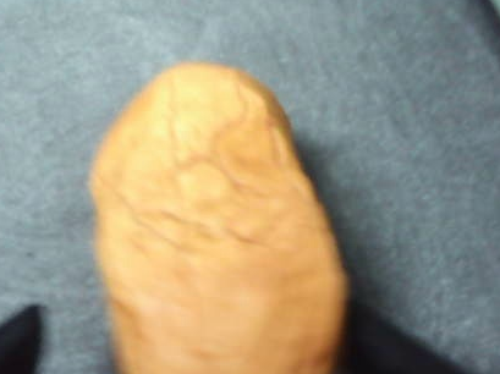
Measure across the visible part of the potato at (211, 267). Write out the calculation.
Physical span ≈ 4.8 cm
Edges: (104, 289), (335, 243)
Span in the image = √((335 - 104)² + (289 - 243)²) = 236 px
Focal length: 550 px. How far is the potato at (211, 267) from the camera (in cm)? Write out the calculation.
Depth = focal length × physical span / span in the image = 550 × 4.8 / 236 = 11.2 cm
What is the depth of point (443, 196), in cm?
15.6
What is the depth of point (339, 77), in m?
0.173
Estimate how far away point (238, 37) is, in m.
0.182
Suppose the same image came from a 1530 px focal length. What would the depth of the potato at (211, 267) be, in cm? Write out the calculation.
Depth = focal length × physical span / span in the image = 1530 × 4.8 / 236 = 31.1 cm
